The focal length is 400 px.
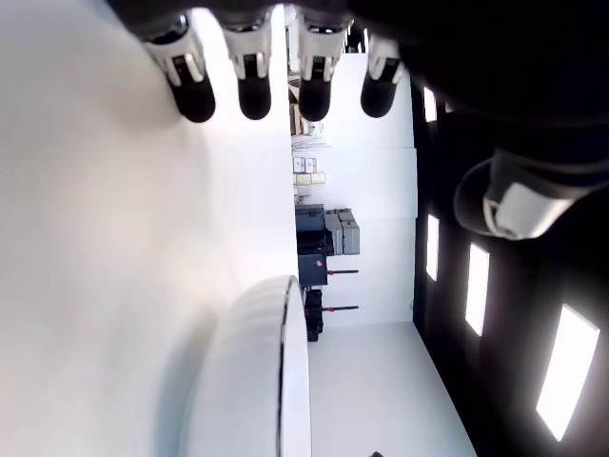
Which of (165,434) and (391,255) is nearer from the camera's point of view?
(165,434)

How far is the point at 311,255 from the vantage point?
358.1cm

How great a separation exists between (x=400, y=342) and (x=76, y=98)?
4.01m

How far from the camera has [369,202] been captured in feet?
13.15

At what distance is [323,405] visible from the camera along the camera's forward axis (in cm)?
301.5

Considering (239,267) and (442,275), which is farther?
(442,275)

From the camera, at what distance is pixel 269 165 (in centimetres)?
37.1

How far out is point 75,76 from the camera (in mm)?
62

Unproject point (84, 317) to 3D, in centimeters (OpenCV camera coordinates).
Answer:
(-4.3, 1.7, 6.8)

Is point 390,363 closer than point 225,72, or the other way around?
point 225,72

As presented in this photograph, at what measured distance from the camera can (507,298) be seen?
2647 mm

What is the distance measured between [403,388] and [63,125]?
3.50m

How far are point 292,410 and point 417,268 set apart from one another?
410.1 centimetres

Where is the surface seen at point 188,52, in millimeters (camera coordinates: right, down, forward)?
(-29, -45, 91)

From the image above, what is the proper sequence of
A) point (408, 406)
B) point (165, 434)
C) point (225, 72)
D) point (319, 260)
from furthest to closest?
1. point (319, 260)
2. point (408, 406)
3. point (225, 72)
4. point (165, 434)

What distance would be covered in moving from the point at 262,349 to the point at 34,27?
3.61 inches

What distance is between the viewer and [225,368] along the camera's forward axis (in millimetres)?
100

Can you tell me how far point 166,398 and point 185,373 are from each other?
1.8 centimetres

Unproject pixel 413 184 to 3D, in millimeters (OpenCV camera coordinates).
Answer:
(1137, -474, 3964)

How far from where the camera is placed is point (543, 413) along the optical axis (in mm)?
1929

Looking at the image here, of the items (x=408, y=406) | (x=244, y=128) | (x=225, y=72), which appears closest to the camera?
(x=225, y=72)

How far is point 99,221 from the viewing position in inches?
2.99

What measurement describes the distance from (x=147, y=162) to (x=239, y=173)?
130 millimetres
